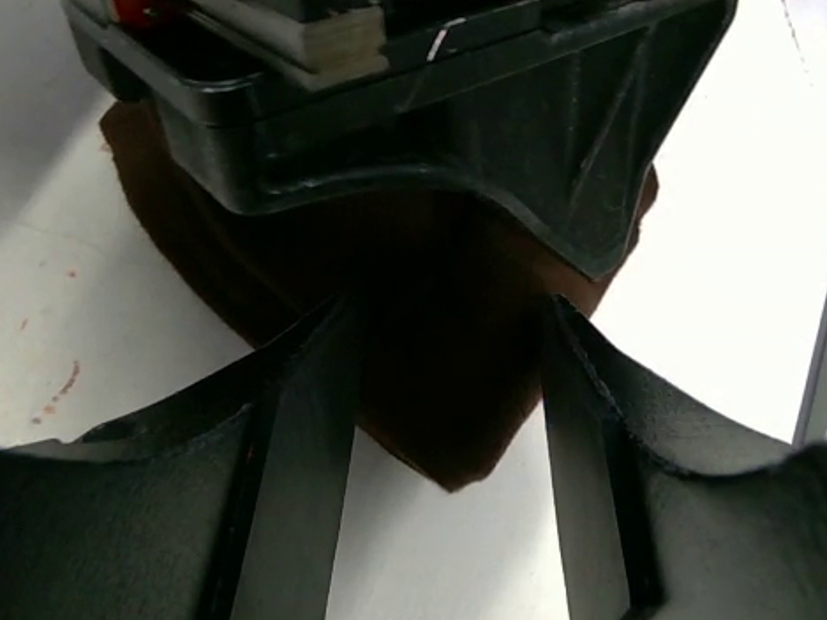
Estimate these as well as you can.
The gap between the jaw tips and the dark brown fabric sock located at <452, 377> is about 2.3cm.
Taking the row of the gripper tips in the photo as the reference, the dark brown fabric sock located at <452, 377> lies below it.
